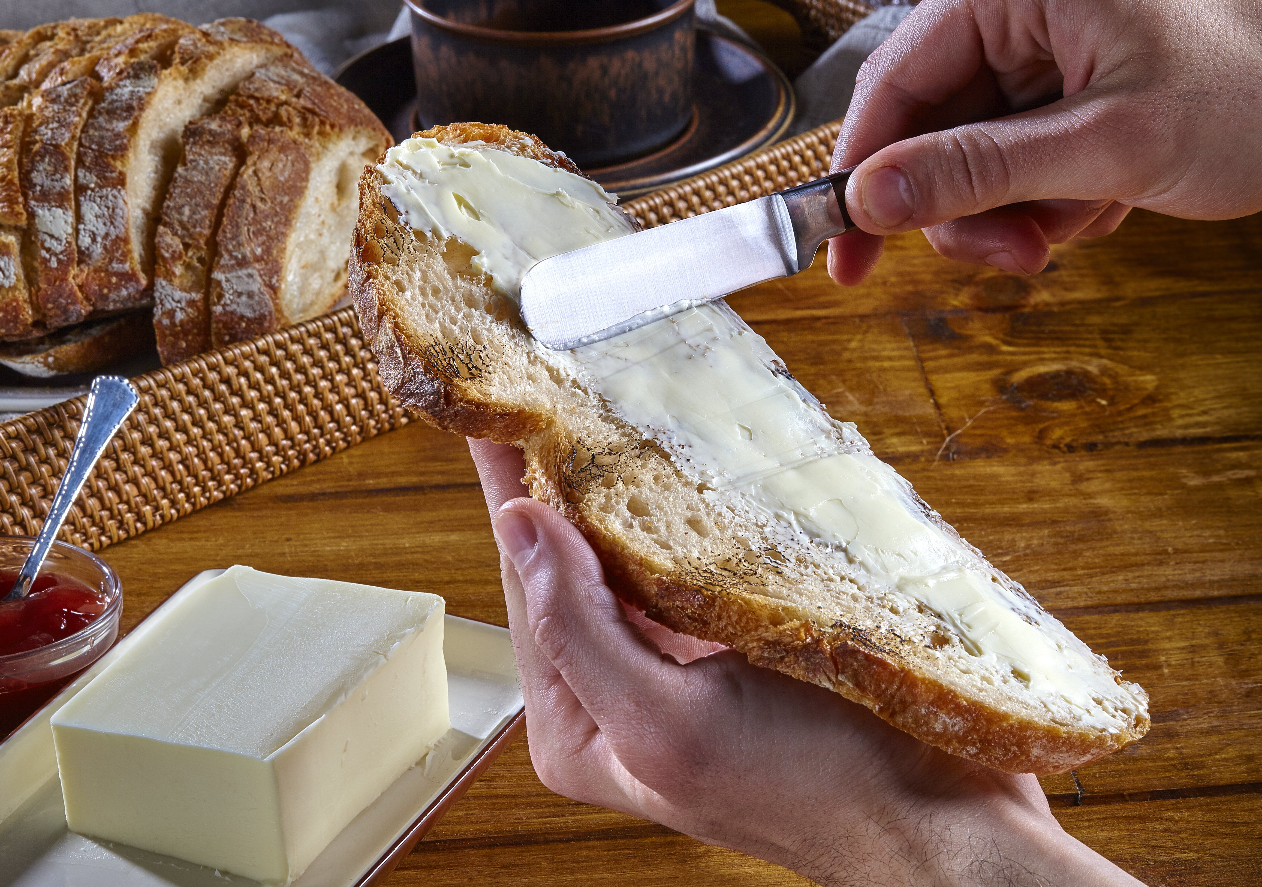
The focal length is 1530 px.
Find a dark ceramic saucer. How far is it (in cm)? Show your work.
Position in the image: (702, 147)
Endpoints: (334, 78), (789, 120)
Apparent span = √((789 − 334)² + (120 − 78)²) = 457 px
Real span ≈ 17.7 cm
Distance = focal length × real span ÷ apparent span = 1530 × 17.7 ÷ 457 = 59.3 cm
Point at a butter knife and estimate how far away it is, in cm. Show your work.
Position in the image: (680, 264)
Endpoints: (524, 317), (845, 206)
Apparent span = √((845 − 524)² + (317 − 206)²) = 340 px
Real span ≈ 8.0 cm
Distance = focal length × real span ÷ apparent span = 1530 × 8.0 ÷ 340 = 36.0 cm
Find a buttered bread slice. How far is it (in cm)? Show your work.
Position in the image: (711, 471)
Endpoints: (364, 193), (1083, 761)
Apparent span = √((1083 − 364)² + (761 − 193)²) = 916 px
Real span ≈ 20.5 cm
Distance = focal length × real span ÷ apparent span = 1530 × 20.5 ÷ 916 = 34.2 cm
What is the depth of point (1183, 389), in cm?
49.1
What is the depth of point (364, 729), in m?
0.349
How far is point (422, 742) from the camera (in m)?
0.367
